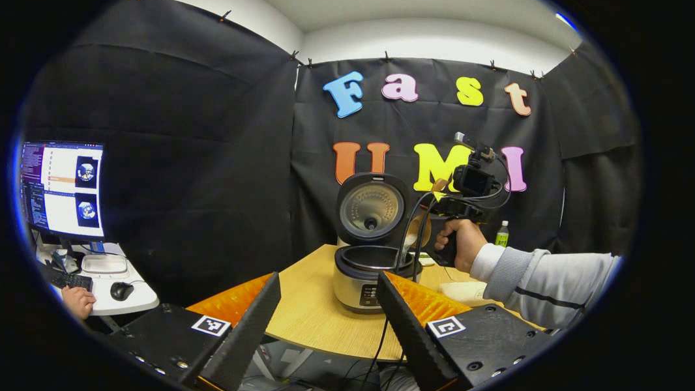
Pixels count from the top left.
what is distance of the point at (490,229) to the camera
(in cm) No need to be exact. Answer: Approx. 99 centimetres.
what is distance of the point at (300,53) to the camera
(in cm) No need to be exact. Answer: Approx. 175 centimetres.
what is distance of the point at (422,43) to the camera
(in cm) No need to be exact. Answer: Approx. 129 centimetres.
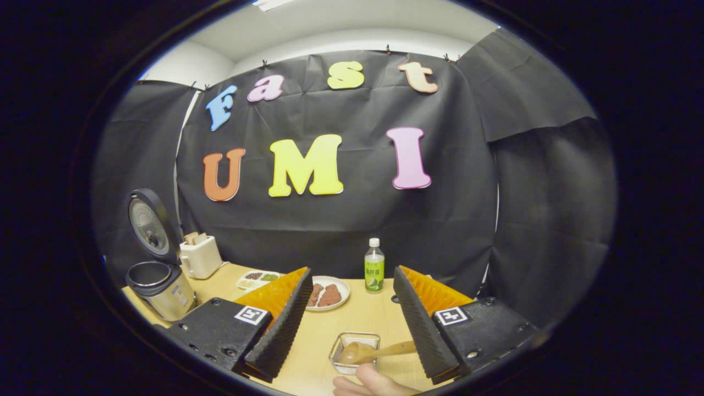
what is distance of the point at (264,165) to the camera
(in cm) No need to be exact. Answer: Approx. 78 centimetres.
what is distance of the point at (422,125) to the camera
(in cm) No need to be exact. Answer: Approx. 68 centimetres.
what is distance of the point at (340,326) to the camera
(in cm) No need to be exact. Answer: Approx. 35 centimetres.
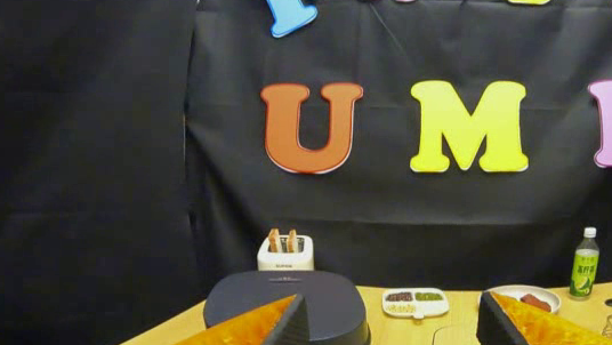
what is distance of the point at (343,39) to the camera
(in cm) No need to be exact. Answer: Approx. 107 centimetres.
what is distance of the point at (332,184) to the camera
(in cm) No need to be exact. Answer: Approx. 110 centimetres.
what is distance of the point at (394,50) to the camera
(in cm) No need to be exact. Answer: Approx. 104 centimetres.
